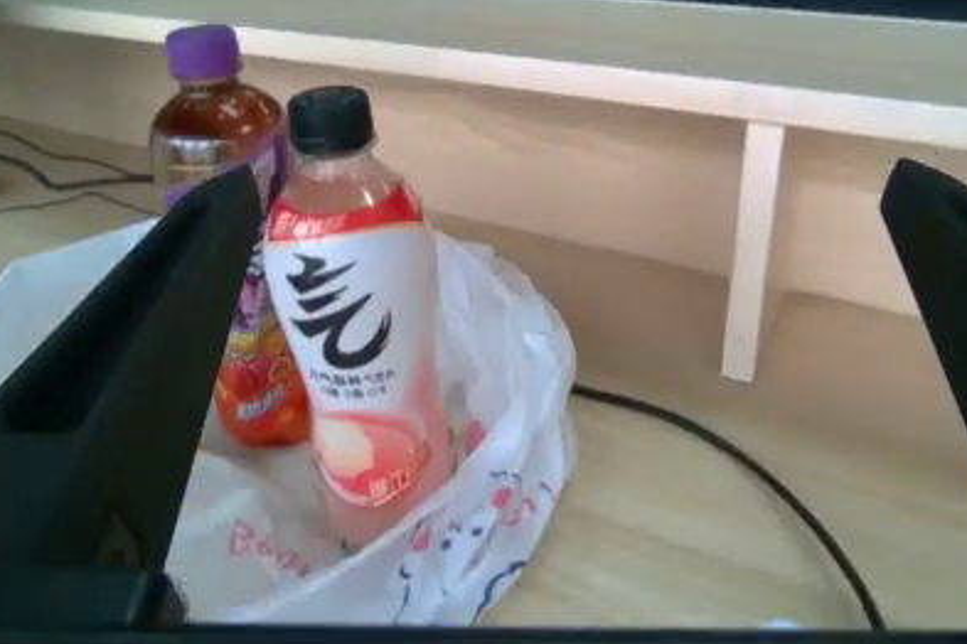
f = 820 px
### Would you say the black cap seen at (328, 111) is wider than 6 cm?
No.

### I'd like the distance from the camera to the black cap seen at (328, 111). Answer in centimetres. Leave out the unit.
28.6

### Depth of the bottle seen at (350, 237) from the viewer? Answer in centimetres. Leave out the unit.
29.2

